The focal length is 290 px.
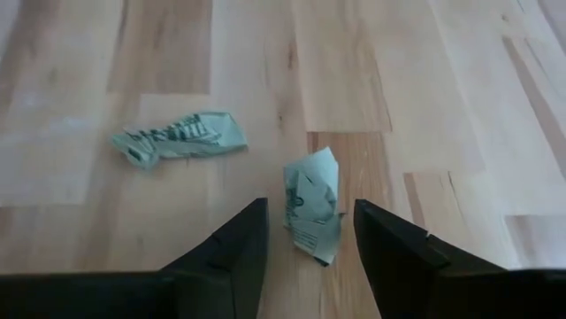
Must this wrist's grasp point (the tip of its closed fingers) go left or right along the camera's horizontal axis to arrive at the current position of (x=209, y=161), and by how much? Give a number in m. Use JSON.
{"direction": "left", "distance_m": 0.043}

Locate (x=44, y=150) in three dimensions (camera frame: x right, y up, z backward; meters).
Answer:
(-0.095, 0.004, -0.111)

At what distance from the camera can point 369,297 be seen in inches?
4.33

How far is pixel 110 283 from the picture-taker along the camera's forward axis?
34mm

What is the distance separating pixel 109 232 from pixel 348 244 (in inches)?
3.58

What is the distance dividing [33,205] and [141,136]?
0.145 feet

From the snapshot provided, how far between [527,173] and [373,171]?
84 mm

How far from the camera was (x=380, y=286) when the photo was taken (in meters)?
0.083

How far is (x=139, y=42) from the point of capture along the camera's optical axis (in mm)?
138

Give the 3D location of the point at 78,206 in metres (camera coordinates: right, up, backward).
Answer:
(-0.078, -0.017, -0.106)

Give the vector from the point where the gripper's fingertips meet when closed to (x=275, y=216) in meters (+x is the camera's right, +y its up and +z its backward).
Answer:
(-0.015, -0.004, -0.007)

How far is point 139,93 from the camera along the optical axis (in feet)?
0.418

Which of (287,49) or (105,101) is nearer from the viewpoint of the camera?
(105,101)

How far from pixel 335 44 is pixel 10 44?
15.3 cm

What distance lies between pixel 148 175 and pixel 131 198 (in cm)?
1.1

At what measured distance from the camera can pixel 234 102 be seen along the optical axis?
13.4 cm

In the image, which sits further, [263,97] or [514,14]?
[514,14]

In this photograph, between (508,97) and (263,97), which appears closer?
(263,97)

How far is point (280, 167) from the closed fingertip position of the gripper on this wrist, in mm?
26

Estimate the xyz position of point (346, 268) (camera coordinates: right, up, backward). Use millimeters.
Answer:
(23, -42, -113)

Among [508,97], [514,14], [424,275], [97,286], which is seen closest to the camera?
[97,286]

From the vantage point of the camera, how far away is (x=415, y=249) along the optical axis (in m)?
0.066

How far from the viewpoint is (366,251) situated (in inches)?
3.60

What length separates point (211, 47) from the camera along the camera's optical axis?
144mm

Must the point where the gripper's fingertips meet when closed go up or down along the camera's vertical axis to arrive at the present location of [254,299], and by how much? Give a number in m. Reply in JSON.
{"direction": "down", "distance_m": 0.021}

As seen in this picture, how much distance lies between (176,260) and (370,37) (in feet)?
0.510

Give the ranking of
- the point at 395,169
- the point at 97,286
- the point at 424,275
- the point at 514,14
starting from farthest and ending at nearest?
the point at 514,14
the point at 395,169
the point at 424,275
the point at 97,286
